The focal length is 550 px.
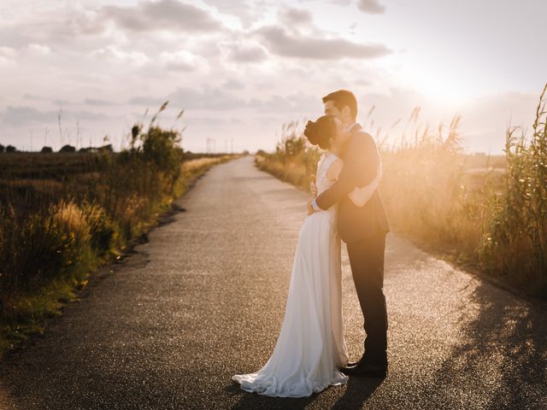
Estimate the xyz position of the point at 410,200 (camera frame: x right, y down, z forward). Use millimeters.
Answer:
(3286, -113, 13180)

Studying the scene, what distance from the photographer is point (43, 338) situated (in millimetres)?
5418

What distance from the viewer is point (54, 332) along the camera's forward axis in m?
5.59

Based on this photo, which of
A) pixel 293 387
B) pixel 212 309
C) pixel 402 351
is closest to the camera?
pixel 293 387

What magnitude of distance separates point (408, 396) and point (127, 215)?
9.76 meters

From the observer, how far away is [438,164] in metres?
13.2

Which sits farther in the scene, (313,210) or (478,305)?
(478,305)

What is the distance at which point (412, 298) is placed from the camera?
6742 millimetres

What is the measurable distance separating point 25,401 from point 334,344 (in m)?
2.36

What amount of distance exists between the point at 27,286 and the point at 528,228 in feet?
21.4

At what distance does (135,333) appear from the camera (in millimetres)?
5473

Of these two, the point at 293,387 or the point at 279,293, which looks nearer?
the point at 293,387

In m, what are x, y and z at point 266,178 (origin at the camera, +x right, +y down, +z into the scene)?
(-0.46, -1.71, 34.94)

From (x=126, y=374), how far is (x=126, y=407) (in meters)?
0.63

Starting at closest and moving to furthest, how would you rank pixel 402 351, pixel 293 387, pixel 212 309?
pixel 293 387 < pixel 402 351 < pixel 212 309

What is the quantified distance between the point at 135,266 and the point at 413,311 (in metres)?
4.74

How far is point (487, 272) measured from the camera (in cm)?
805

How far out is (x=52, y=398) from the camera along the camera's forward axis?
4.01 m

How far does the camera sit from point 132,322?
5879mm

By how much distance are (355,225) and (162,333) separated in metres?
2.37

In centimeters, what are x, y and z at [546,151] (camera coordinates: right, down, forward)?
(354, -69, 714)

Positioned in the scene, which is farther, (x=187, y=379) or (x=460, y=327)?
(x=460, y=327)

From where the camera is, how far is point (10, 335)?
542 centimetres
